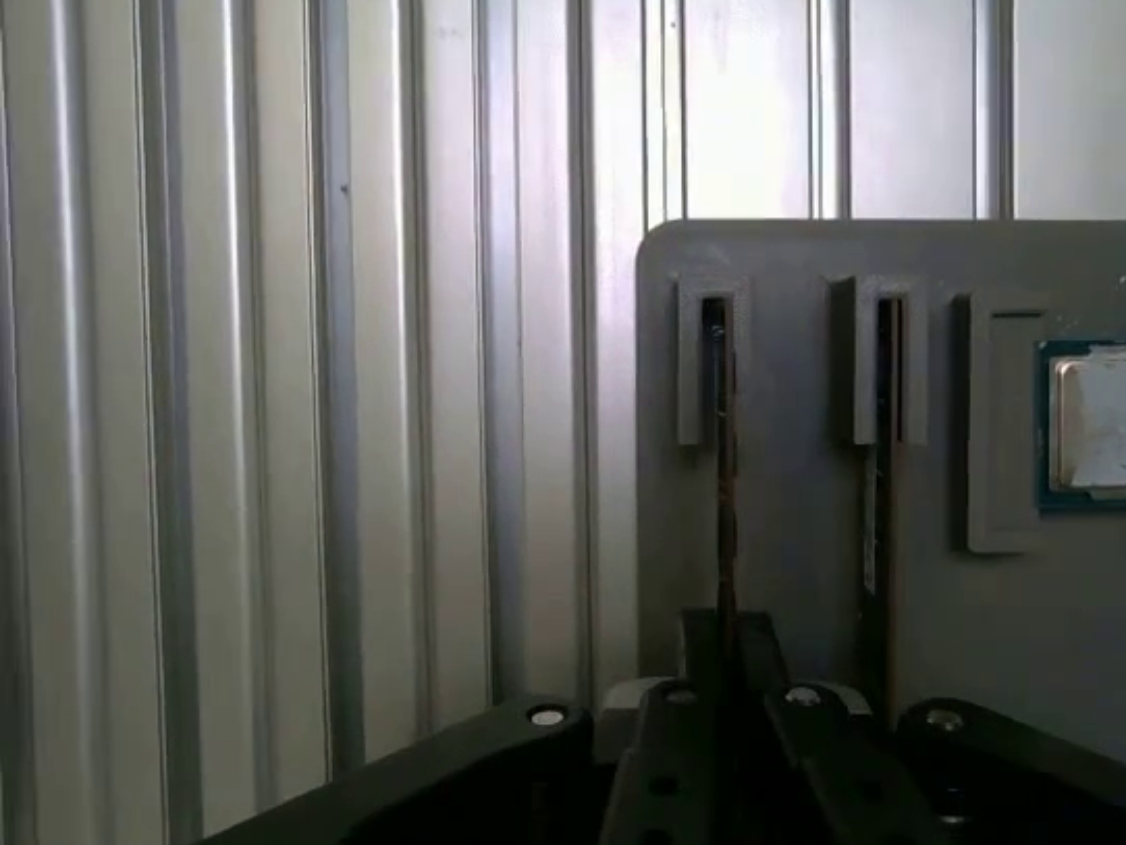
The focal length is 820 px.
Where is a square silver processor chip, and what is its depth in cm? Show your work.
Position in the image: (1124, 399)
Edges: (1121, 345), (1121, 491)
Size in the image = 491 − 345 = 146 px
Physical size ≈ 3.2 cm
Distance = focal length × physical size / size in the image = 820 × 3.2 / 146 = 18.0 cm
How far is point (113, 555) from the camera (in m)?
0.194
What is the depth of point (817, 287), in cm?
18.5
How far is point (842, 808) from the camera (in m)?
0.085
